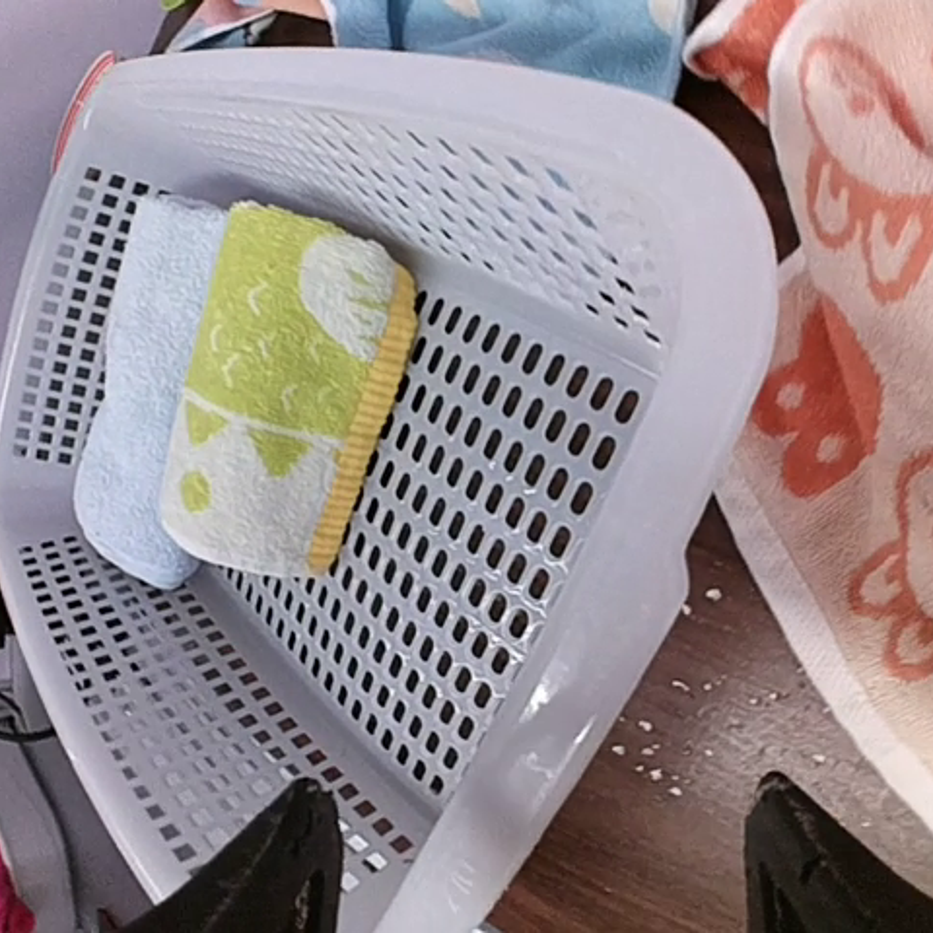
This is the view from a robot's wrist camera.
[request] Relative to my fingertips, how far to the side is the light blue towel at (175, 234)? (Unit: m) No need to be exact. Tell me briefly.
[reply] It comes to 0.16 meters to the left.
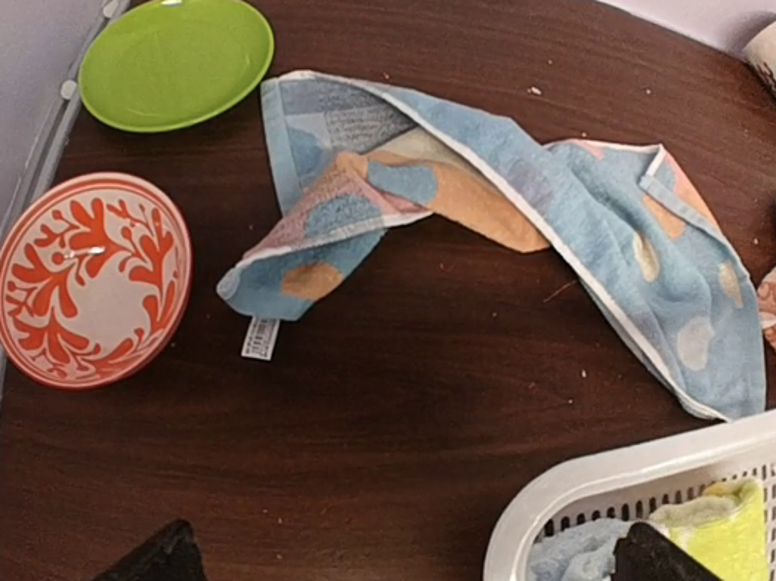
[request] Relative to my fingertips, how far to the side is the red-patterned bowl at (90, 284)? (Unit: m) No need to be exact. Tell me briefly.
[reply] It comes to 0.19 meters to the left.
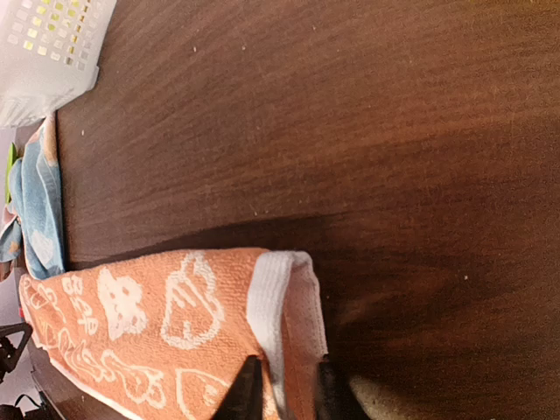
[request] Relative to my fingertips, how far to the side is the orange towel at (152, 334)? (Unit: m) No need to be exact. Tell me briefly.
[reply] It comes to 0.07 meters to the left.
